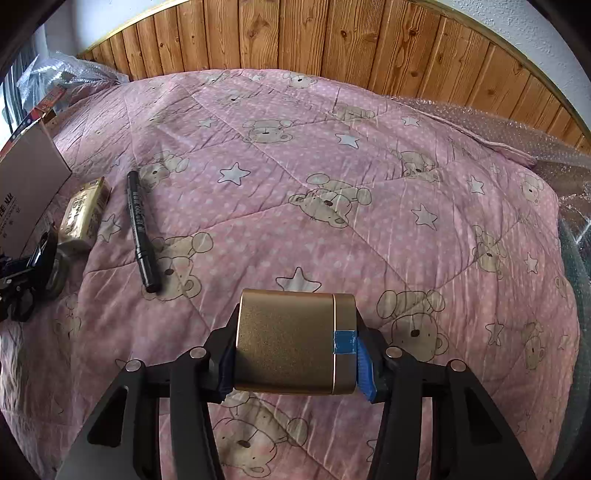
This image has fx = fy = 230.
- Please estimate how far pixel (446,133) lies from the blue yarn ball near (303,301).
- not in the image
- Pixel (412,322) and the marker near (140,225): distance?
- 21.8 cm
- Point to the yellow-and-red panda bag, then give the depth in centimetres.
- yellow-and-red panda bag not visible
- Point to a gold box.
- (292,343)
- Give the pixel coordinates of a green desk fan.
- no green desk fan in this image
